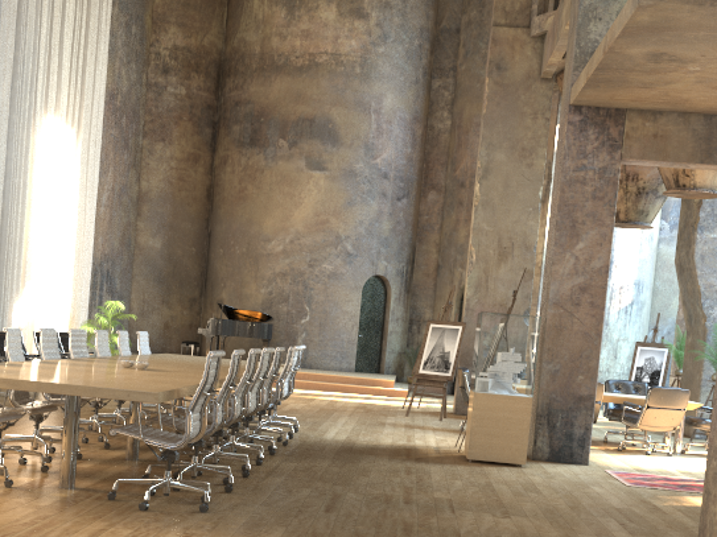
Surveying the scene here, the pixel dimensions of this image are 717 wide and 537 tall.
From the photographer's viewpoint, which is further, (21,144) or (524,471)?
(21,144)

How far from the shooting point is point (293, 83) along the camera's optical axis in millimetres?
26755

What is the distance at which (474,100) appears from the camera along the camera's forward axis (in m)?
27.5

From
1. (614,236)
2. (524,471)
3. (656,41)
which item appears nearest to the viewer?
(656,41)

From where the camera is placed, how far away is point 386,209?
89.0 ft

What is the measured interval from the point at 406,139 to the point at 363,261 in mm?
3067

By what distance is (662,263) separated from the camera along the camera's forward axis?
2803cm

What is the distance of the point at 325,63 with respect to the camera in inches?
1051

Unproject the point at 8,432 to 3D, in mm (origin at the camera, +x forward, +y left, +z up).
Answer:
(10687, 3301, -1530)

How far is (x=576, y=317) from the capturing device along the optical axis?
1278 cm

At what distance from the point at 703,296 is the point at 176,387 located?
13.5 meters

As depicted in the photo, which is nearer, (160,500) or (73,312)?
(160,500)

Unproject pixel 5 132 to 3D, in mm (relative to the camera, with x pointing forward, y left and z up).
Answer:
(17645, 5333, 2050)

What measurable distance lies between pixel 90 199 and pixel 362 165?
271 inches

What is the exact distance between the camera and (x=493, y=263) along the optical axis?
19795 millimetres

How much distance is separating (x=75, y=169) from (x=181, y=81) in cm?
675

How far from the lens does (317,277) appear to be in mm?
26436

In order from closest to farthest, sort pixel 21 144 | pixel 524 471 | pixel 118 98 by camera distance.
pixel 524 471, pixel 21 144, pixel 118 98

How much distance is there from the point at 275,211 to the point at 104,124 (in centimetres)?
463

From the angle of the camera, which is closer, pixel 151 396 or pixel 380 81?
pixel 151 396

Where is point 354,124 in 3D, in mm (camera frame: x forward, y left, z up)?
(26748, 109, 3196)

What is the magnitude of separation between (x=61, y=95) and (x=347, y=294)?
885cm

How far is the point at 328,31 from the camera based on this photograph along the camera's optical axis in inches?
1052
